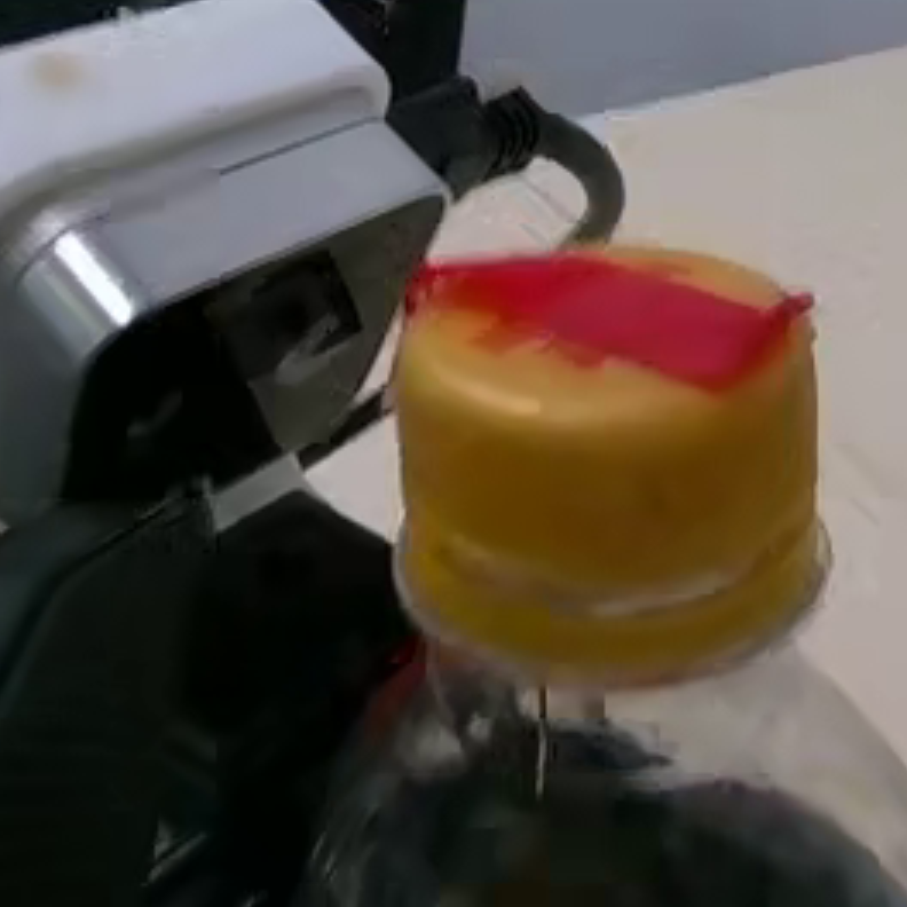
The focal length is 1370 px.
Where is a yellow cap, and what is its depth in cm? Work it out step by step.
Location: (606, 482)
Opposite edges: (604, 252), (614, 681)
Apparent size = sqrt((614 - 604)**2 + (681 - 252)**2) = 429 px
True size ~ 2.7 cm
Distance from the camera = focal length * true size / apparent size = 1370 * 2.7 / 429 = 8.6 cm
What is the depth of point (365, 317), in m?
0.13
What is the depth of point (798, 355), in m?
0.09
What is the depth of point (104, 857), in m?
0.08
